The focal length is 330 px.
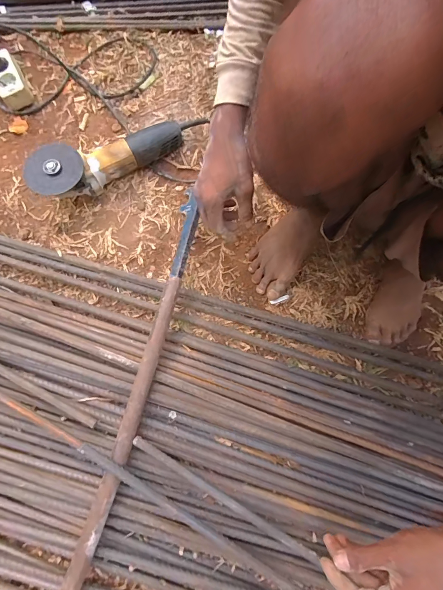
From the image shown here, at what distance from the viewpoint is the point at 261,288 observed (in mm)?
598

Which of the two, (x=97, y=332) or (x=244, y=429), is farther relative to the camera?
(x=97, y=332)

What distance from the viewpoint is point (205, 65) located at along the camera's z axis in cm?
73.1

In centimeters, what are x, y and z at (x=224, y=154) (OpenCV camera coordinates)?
(0.4, -18.2, 42.0)

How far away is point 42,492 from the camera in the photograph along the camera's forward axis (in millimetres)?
486

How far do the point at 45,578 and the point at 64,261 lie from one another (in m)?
0.489

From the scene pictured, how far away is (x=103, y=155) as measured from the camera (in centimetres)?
59.9

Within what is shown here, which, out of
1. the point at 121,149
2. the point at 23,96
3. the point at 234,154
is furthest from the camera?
the point at 23,96

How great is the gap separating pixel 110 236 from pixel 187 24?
0.533 m

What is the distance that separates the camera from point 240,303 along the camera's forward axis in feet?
1.949

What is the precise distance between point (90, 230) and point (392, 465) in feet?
2.142

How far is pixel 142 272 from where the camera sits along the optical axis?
0.609 metres

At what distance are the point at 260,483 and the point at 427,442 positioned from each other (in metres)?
0.273

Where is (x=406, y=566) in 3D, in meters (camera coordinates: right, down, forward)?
(0.180, 0.265, 0.318)

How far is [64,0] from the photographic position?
0.711 metres

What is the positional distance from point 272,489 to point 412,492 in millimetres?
211

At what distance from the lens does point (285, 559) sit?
0.468m

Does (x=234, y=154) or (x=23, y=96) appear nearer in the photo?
(x=234, y=154)

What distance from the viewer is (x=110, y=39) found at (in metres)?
0.721

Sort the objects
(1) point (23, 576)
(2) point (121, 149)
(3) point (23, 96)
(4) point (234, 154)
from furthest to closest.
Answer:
(3) point (23, 96) → (2) point (121, 149) → (1) point (23, 576) → (4) point (234, 154)

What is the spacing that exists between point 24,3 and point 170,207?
22.38 inches

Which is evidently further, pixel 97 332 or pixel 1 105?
pixel 1 105

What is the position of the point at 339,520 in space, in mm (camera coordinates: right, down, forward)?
(176, 335, 483)
